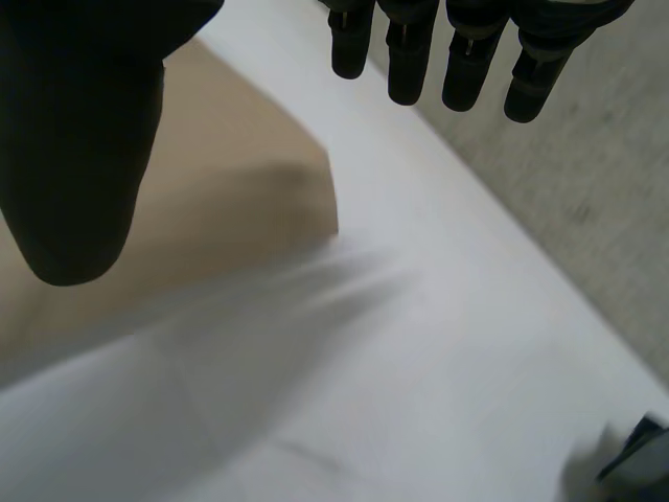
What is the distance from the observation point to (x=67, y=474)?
0.435 ft

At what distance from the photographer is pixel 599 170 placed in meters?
0.524

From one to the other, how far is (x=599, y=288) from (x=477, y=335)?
0.326 metres

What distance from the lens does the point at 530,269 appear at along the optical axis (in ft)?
1.647

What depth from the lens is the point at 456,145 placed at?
0.635m

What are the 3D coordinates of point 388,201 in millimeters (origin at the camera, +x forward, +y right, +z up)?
(385, 54, 43)

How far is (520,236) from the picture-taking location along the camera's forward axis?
0.560m

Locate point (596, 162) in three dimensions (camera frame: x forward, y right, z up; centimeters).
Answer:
(52.5, 34.1, 10.9)

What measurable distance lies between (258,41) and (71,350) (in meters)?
0.399

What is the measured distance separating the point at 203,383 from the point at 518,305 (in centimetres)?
33.4

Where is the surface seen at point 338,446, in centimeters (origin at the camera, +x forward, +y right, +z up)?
(19.5, 0.3, -9.4)

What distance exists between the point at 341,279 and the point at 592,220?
1.415ft

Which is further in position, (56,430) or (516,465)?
(516,465)

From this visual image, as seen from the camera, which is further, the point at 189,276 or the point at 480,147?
the point at 480,147

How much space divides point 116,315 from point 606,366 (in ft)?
1.601

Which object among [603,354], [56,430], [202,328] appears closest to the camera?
[56,430]

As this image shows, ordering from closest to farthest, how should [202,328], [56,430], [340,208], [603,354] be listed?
[56,430] → [202,328] → [340,208] → [603,354]

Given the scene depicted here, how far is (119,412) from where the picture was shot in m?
0.152

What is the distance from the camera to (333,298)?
25.9cm

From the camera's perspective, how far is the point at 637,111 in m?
0.491

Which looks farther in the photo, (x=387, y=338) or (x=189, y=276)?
(x=387, y=338)

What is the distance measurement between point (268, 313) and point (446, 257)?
0.216m

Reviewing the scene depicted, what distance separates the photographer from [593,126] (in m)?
0.520
